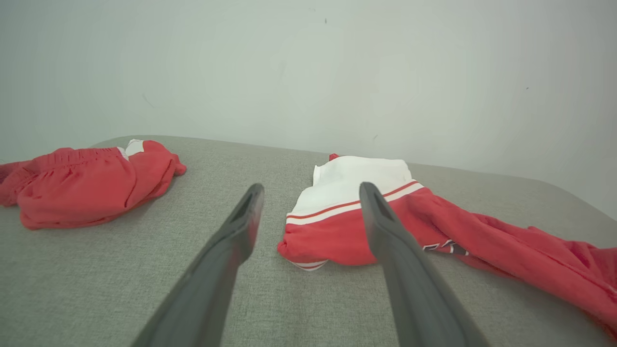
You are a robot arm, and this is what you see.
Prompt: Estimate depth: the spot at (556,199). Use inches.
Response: 18.7 in.

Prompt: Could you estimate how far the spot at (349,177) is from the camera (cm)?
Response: 29.7 cm.

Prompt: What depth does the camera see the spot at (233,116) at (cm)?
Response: 58.6 cm.

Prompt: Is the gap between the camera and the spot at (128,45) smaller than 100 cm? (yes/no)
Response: Yes.

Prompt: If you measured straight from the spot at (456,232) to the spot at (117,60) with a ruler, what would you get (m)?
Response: 0.725 m.

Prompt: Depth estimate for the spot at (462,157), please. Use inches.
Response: 26.7 in.

